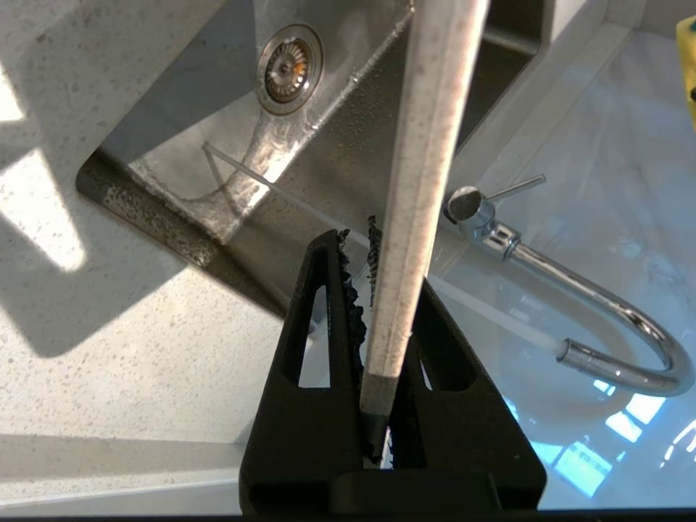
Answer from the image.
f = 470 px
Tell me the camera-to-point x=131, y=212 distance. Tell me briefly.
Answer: From the lens, point x=131, y=212 is about 33.2cm away.
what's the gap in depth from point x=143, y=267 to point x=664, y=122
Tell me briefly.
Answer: Point x=664, y=122 sits deeper in the scene than point x=143, y=267, by 37.5cm.
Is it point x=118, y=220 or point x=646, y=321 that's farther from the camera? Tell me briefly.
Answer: Measured from the camera, the farther of point x=118, y=220 and point x=646, y=321 is point x=646, y=321.
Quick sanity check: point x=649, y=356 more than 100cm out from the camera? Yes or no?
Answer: no
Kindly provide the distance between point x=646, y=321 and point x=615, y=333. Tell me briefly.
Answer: As the crow flies, point x=646, y=321 to point x=615, y=333 is 7.4cm.
